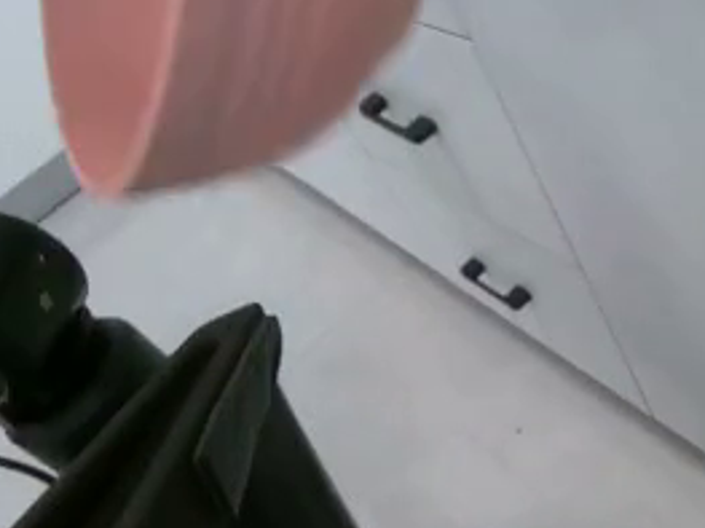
What's the range from the camera to the surface at [328, 312]? Use centimetres. -> 134.0
Compute the depth of the surface at [540, 22] in camera coordinates. Use centimetres. -> 45.0
Give me the depth of the surface at [406, 272]. Use centimetres. -> 128.1
Depth estimate for the surface at [499, 322], please. Use centimetres. -> 110.4
depth from camera for the surface at [449, 470]
Use centimetres. -> 101.1
the camera and the surface at [355, 381] less than 200 centimetres apart? (Y/N) -> Y
I'd like the distance from the camera to the surface at [548, 12]. Use centimetres. -> 43.3
